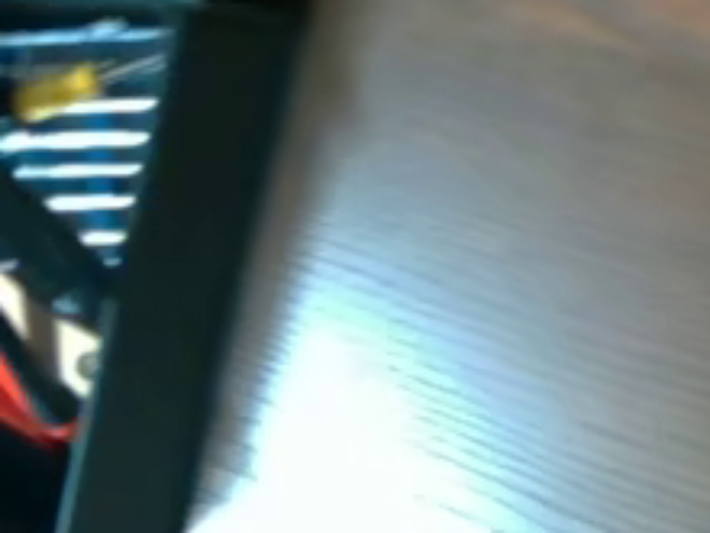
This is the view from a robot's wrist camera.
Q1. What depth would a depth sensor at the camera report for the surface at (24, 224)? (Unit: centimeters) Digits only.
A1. 30.5

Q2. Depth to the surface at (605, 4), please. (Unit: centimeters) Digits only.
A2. 29.1

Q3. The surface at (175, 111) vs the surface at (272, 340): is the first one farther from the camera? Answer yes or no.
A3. no

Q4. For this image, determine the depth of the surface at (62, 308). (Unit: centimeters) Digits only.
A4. 32.1

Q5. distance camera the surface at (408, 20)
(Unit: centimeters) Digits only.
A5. 30.7

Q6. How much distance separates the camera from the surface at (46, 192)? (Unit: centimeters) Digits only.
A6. 32.2

